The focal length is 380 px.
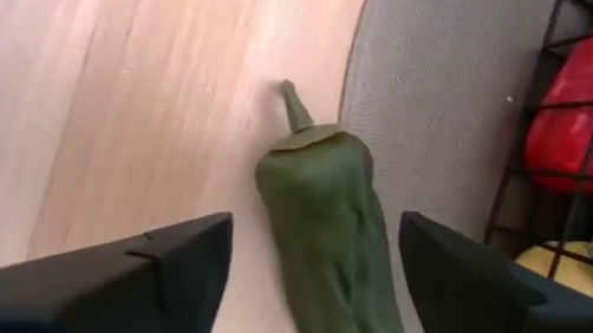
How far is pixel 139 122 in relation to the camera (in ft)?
0.386

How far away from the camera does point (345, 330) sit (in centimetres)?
13.1

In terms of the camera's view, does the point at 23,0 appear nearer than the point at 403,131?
Yes

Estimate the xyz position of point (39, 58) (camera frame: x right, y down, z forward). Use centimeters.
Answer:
(-7.4, -3.1, 10.5)

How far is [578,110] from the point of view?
154mm

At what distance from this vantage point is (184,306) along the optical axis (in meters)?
0.068

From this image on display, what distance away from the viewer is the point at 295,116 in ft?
0.435

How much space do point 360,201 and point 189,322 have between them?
2.81 inches

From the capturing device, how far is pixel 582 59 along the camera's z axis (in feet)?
0.529

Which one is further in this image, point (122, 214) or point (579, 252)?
point (579, 252)

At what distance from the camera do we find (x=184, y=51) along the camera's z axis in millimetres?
120

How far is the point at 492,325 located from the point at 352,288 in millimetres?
69

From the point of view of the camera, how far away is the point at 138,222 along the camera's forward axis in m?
0.121

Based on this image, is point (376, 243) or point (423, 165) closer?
point (376, 243)

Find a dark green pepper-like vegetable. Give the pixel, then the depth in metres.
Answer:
(336, 247), 0.124 metres

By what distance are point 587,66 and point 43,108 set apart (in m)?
0.198

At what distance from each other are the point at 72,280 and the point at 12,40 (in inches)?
3.62

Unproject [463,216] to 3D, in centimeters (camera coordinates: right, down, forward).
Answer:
(7.6, 2.3, 17.8)
